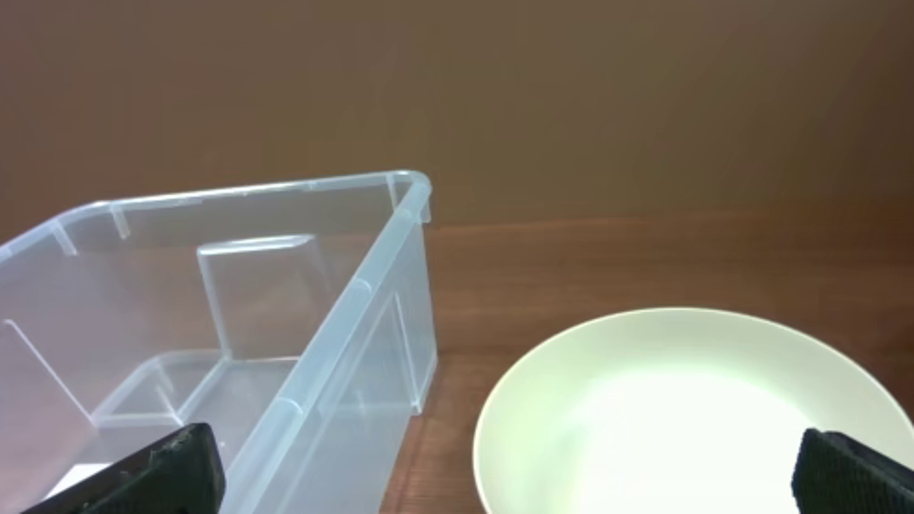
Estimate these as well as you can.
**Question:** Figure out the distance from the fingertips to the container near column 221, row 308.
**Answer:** About 42.0 centimetres.

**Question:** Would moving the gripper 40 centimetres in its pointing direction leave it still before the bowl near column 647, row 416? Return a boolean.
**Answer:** False

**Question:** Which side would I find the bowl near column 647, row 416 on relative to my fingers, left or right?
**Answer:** Right.

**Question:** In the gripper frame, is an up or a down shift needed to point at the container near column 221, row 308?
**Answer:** Down.

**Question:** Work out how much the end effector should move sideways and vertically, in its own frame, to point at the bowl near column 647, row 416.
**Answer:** Right: 7.1 centimetres, down: 17.4 centimetres.

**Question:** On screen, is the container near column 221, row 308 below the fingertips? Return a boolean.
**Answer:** False.

